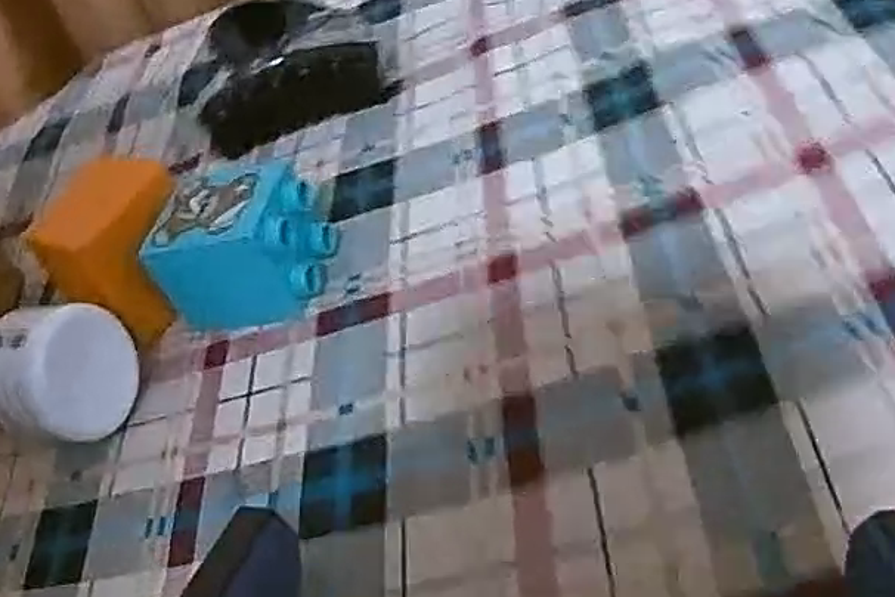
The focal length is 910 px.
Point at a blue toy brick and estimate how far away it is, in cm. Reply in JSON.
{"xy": [242, 246], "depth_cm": 21.7}
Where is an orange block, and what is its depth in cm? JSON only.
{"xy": [86, 232], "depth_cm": 22.3}
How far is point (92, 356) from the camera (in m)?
0.21
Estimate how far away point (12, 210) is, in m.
0.33
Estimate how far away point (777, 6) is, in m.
0.27
